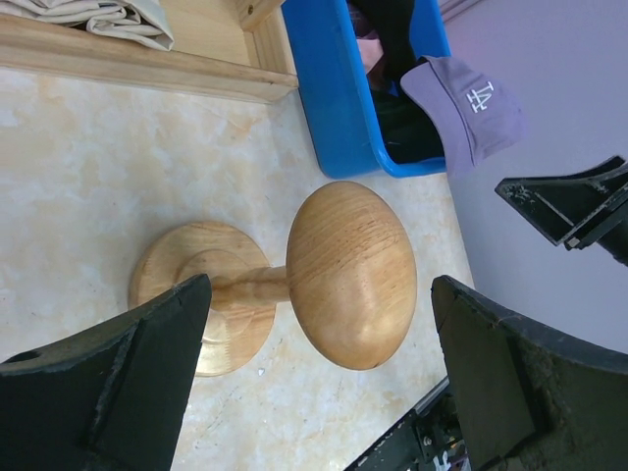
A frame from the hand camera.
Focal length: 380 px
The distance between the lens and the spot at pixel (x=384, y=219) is 9.7 inches.
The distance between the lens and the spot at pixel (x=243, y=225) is 17.6 inches.
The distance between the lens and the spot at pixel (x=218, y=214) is 16.7 inches.
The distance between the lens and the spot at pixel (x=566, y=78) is 28.6 inches.
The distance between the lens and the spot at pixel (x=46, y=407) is 2.4 inches.
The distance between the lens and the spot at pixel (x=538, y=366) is 3.0 inches.
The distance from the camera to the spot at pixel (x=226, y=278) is 14.3 inches.
